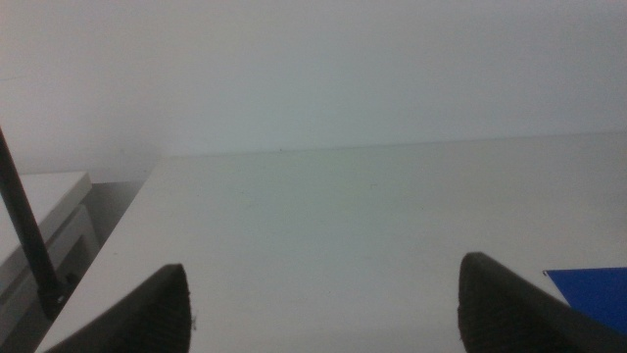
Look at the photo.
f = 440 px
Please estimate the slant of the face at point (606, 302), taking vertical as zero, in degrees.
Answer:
88 deg.
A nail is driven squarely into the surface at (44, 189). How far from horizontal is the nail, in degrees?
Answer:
89 deg.
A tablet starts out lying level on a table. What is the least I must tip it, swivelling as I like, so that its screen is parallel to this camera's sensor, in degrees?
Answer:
65 deg.
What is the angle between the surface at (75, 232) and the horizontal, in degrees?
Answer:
87 deg.
